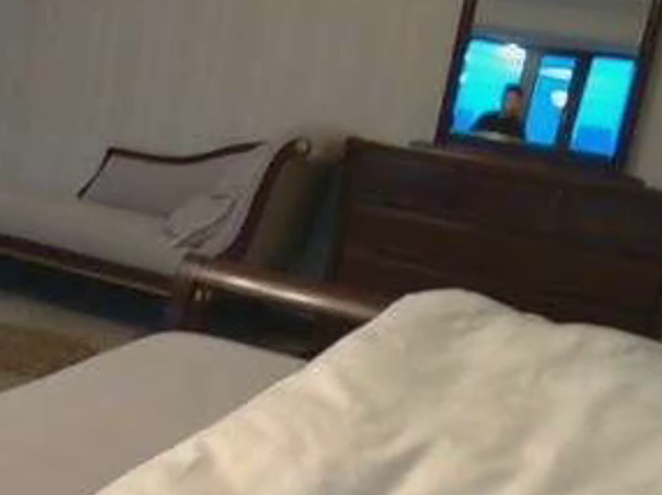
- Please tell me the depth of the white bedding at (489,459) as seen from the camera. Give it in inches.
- Somewhere near 34.0 inches.
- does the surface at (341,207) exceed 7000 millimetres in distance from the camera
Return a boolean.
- false
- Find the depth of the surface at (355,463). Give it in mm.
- Its depth is about 753 millimetres.
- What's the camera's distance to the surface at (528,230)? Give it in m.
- About 3.175 metres.
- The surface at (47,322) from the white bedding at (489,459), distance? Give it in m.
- Just about 2.720 metres.
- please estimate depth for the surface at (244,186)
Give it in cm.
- About 324.9 centimetres.
